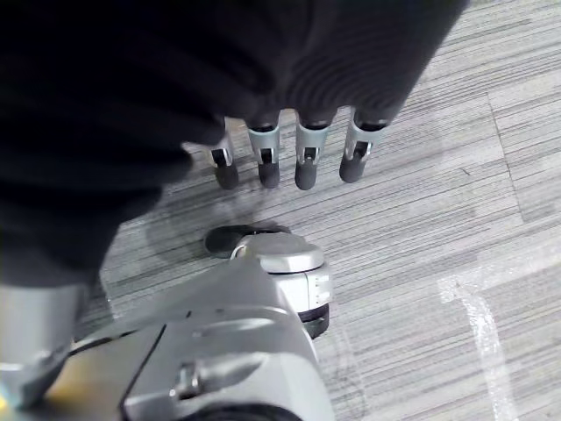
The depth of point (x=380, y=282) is 623 mm.
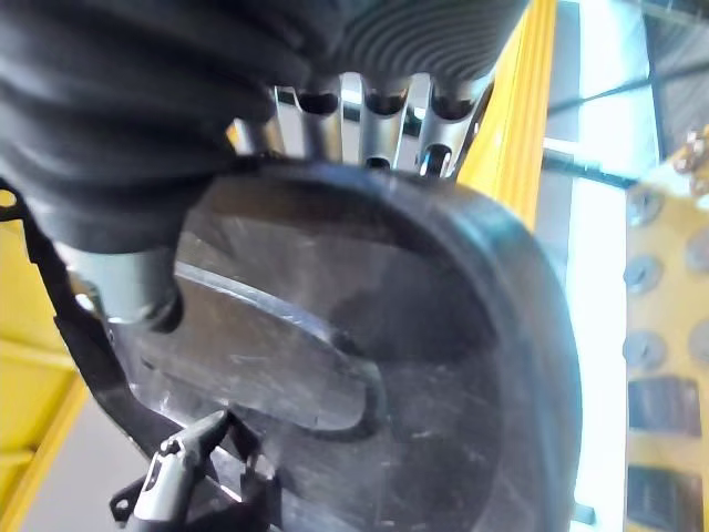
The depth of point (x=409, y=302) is 92 mm.
